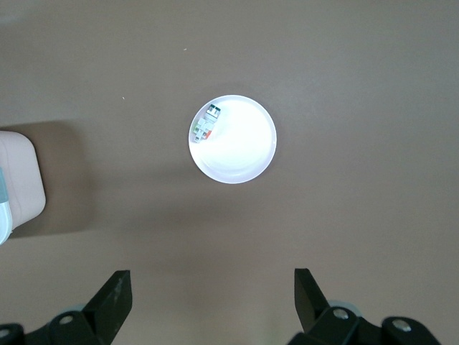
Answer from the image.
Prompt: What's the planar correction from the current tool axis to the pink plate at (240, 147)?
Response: Right 3.5 centimetres, up 6.4 centimetres.

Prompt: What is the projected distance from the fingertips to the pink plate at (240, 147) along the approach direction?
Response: Approx. 44.4 centimetres.

